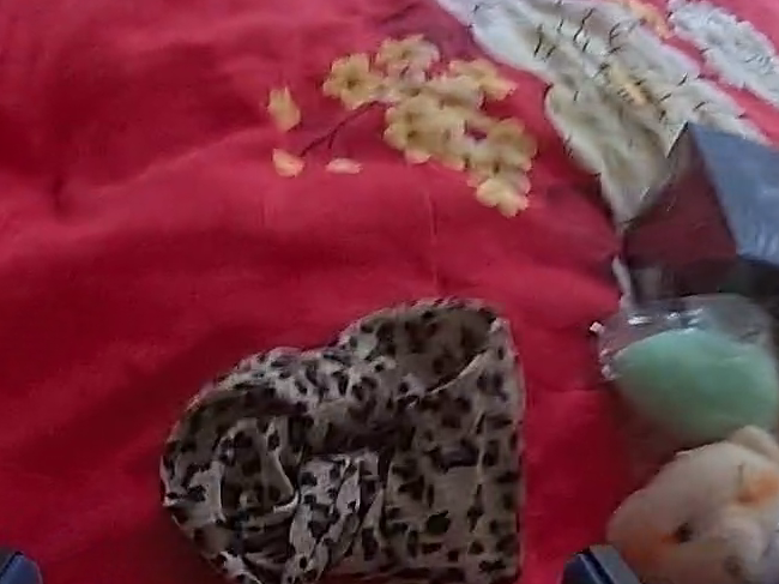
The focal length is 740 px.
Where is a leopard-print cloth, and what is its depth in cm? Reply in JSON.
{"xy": [370, 455], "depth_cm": 18.7}
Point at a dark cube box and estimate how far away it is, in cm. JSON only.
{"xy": [756, 222], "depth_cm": 22.3}
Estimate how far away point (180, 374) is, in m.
0.207
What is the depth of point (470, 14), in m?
0.350
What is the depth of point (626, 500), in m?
0.221
